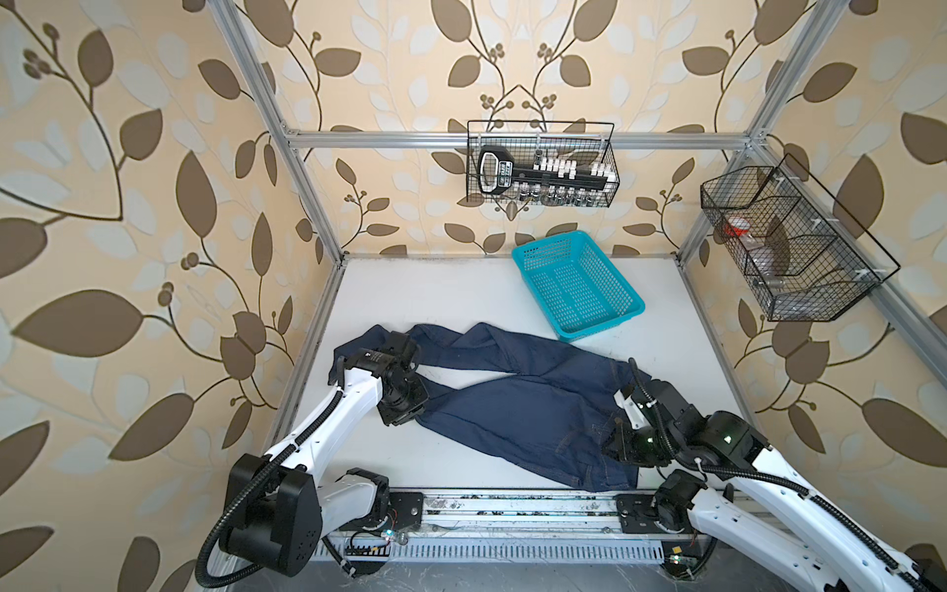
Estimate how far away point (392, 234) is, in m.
1.20
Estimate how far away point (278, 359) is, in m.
0.95
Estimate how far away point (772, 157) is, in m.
0.87
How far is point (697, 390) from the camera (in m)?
0.93
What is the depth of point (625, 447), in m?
0.64
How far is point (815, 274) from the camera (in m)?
0.73
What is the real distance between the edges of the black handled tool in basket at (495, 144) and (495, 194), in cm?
11.8
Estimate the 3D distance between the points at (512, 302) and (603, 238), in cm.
39.0
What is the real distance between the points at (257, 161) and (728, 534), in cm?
119.0
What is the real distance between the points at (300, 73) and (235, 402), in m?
0.75
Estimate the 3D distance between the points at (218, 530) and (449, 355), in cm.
64.8
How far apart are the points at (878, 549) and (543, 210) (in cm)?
93.6
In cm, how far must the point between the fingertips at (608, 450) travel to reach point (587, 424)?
7.2
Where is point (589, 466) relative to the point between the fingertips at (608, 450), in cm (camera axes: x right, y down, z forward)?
-2.4, 5.8, 5.2
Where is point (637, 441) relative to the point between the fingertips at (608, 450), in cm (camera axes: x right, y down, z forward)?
1.9, -5.8, -9.8
